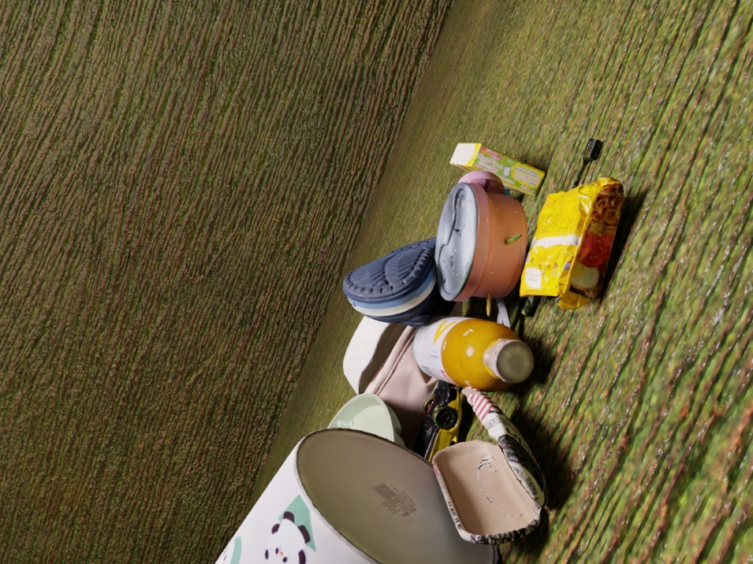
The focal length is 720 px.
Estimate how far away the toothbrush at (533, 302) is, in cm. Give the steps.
Edge pixels: (597, 138), (524, 316)
Real span across the view ≈ 18.7 cm
Apparent span = √((597 - 524)² + (316 - 138)²) = 192 px
Distance from the camera = focal length · real span / apparent span = 720 · 18.7 / 192 = 70.1 cm
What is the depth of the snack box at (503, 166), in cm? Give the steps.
Edge pixels: (454, 149), (540, 185)
Real span across the view ≈ 11.4 cm
Apparent span = √((540 - 454)² + (185 - 149)²) = 93 px
Distance from the camera = focal length · real span / apparent span = 720 · 11.4 / 93 = 88.3 cm
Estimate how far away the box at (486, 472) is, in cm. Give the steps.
Edge pixels: (463, 388), (523, 536)
Real span across the view ≈ 12.8 cm
Apparent span = √((523 - 463)² + (536 - 388)²) = 160 px
Distance from the camera = focal length · real span / apparent span = 720 · 12.8 / 160 = 57.6 cm
